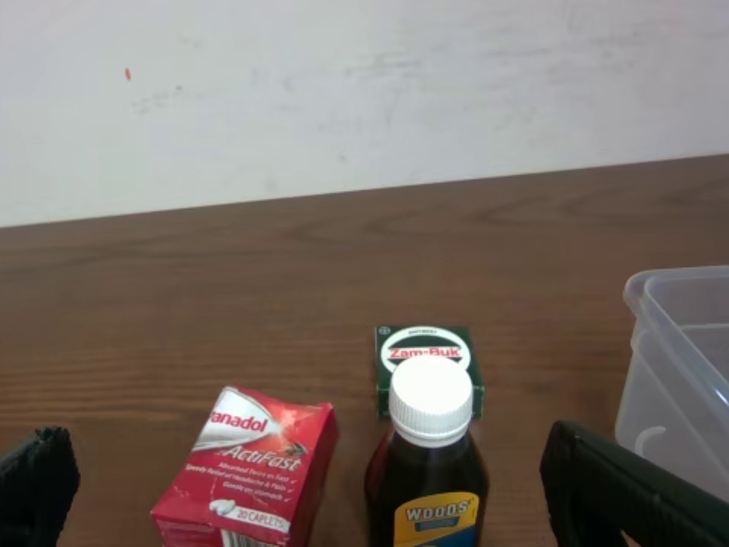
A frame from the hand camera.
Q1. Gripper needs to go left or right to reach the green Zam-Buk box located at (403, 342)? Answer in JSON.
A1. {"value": "right"}

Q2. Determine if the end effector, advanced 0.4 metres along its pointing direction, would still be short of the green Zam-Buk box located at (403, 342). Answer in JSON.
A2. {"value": false}

